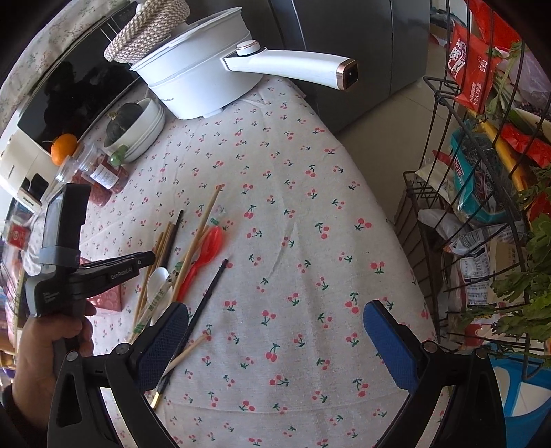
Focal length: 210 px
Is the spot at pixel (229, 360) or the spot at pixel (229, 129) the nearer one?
The spot at pixel (229, 360) is the nearer one.
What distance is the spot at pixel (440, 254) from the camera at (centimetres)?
That's 25.4 cm.
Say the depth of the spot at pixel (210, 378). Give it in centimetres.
Approximately 18.5 cm.
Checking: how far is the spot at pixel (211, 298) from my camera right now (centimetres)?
Approximately 21.8 cm.
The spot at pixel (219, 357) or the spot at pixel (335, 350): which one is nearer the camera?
The spot at pixel (335, 350), it seems.
